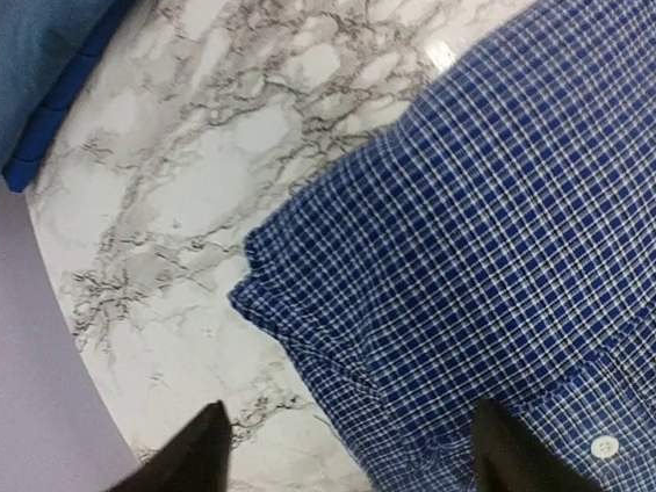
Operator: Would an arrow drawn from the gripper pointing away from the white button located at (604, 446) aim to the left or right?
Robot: Left.
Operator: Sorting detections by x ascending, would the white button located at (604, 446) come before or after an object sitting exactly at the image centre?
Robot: After.
